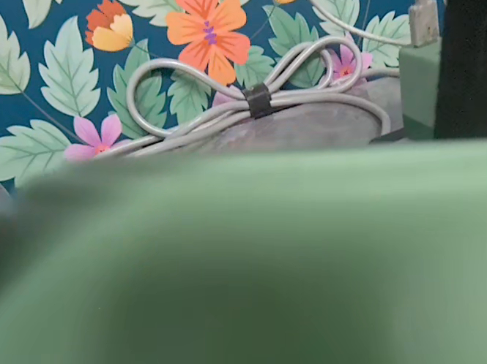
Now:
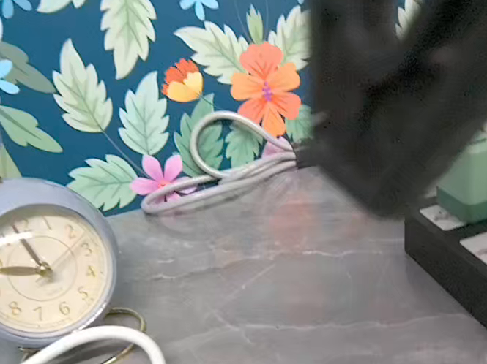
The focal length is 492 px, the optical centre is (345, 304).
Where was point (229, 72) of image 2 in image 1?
[163, 12]
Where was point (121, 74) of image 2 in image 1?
[35, 22]
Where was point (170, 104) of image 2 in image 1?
[97, 55]
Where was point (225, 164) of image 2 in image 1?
[170, 121]
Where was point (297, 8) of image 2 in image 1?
out of view
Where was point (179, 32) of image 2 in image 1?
out of view
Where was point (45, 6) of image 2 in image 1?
out of view
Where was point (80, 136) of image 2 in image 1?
out of view
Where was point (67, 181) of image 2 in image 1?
out of view
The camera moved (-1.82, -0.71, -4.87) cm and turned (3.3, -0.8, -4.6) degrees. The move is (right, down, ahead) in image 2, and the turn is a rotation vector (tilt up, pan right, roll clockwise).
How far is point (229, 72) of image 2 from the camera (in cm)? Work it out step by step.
Same point in image 1: (163, 12)
Lens distortion: small, but non-square pixels can throw off triangulation
Estimated depth ≈ 48.1 cm
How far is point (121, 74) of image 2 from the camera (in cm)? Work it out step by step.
Same point in image 1: (35, 22)
Lens distortion: small, but non-square pixels can throw off triangulation
Estimated depth ≈ 45.1 cm
